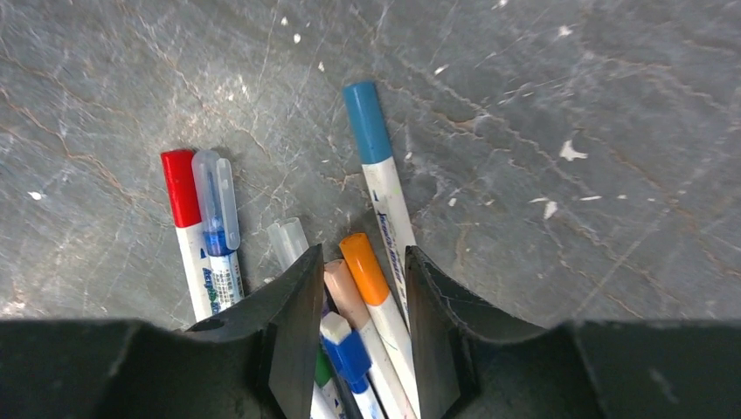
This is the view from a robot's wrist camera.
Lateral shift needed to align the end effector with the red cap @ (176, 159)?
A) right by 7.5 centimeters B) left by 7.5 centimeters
B
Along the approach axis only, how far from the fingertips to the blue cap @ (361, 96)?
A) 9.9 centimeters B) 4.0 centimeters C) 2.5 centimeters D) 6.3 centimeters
B
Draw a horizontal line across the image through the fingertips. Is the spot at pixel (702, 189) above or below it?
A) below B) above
B
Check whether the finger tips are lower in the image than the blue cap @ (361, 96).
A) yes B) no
A
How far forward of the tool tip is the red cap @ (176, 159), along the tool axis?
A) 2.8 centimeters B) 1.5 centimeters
A
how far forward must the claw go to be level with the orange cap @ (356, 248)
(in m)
0.007 meters
